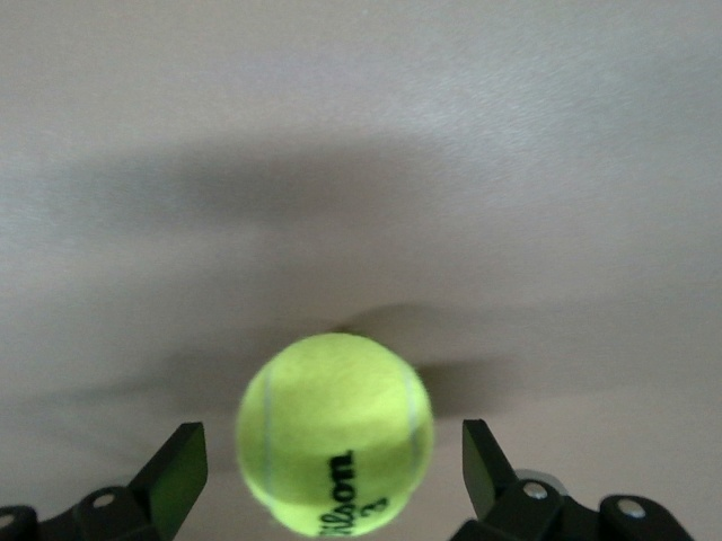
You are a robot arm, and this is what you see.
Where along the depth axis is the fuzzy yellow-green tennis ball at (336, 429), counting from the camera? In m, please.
0.128 metres from the camera.
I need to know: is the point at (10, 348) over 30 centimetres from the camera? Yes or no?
no
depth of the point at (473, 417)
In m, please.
I'd estimate 0.184 metres.
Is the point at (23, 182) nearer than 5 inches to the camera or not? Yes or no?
no
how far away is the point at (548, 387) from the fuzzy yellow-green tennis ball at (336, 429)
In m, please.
It's about 0.098 metres.
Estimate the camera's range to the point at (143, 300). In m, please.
Estimated at 0.174 metres.
